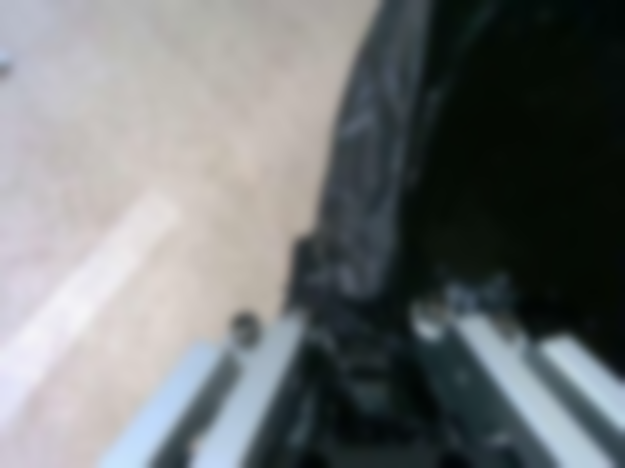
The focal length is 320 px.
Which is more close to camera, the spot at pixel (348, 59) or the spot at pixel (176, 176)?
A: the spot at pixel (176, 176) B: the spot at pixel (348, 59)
A: the spot at pixel (176, 176)
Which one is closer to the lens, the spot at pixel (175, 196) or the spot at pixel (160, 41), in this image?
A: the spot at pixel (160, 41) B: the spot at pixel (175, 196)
B: the spot at pixel (175, 196)
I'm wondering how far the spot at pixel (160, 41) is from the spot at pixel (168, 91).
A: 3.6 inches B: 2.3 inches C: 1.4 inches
B: 2.3 inches
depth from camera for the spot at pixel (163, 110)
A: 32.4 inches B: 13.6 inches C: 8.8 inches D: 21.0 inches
B: 13.6 inches
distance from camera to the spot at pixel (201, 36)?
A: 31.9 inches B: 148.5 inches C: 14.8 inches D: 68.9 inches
C: 14.8 inches
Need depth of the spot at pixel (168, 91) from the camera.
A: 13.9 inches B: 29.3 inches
A: 13.9 inches
